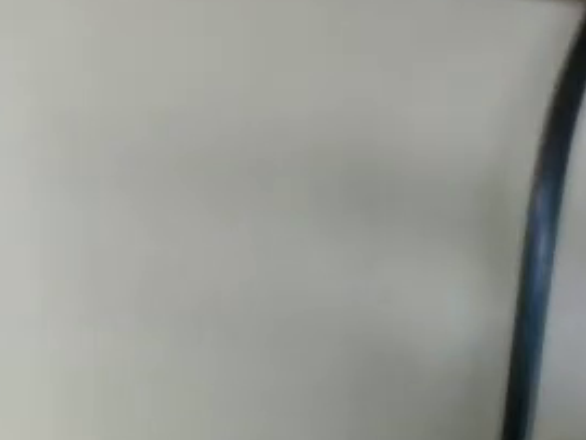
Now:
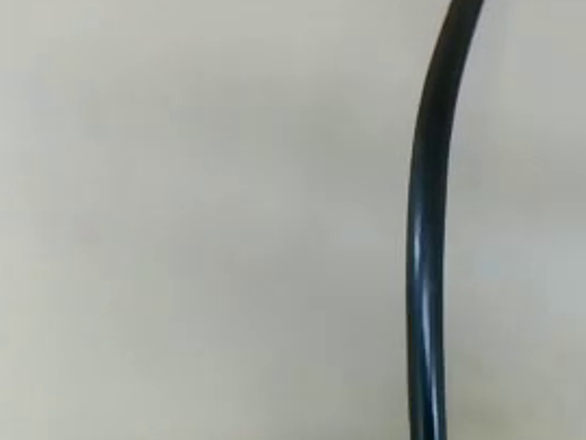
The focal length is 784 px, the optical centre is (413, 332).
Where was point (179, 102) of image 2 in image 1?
[245, 333]
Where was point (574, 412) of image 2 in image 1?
out of view
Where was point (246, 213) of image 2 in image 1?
out of view
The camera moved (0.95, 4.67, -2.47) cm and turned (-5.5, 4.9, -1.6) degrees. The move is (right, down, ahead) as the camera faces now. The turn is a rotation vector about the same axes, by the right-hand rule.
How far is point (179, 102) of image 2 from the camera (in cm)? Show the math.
Same point in image 1: (245, 333)
Lens distortion: too large to triangulate
Depth by eye ~ 21.2 cm
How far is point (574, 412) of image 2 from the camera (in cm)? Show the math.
Same point in image 1: out of view, so can't triangulate
Depth by eye ~ 21.9 cm
